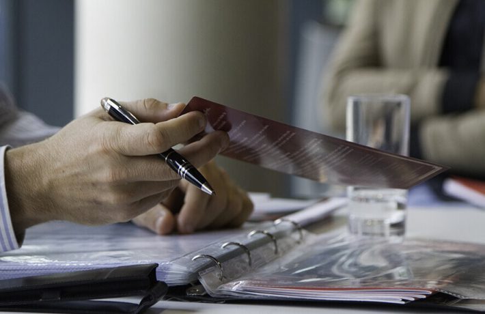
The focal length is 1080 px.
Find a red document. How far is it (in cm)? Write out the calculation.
Pixel: (309, 152)
Endpoints: (182, 113), (442, 170)
Span in the image = sqrt((442 - 182)^2 + (170 - 113)^2) = 266 px
True span: about 23.5 cm
Distance from the camera = focal length * true span / span in the image = 1080 * 23.5 / 266 = 95.4 cm
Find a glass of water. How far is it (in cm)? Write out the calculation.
Pixel: (384, 136)
Endpoints: (378, 235), (379, 94)
Span in the image = sqrt((379 - 378)^2 + (235 - 94)^2) = 141 px
True span: about 15.6 cm
Distance from the camera = focal length * true span / span in the image = 1080 * 15.6 / 141 = 119.5 cm
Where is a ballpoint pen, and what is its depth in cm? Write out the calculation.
Pixel: (165, 155)
Endpoints: (102, 99), (214, 193)
Span in the image = sqrt((214 - 102)^2 + (193 - 99)^2) = 146 px
True span: about 12.2 cm
Distance from the camera = focal length * true span / span in the image = 1080 * 12.2 / 146 = 90.2 cm
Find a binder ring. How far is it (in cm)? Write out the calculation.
Pixel: (214, 261)
Endpoints: (199, 254), (223, 273)
Span in the image = sqrt((223 - 199)^2 + (273 - 254)^2) = 31 px
True span: about 2.6 cm
Distance from the camera = focal length * true span / span in the image = 1080 * 2.6 / 31 = 90.6 cm
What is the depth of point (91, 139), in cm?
90.7
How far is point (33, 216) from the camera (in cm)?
96.7
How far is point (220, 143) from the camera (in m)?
0.936
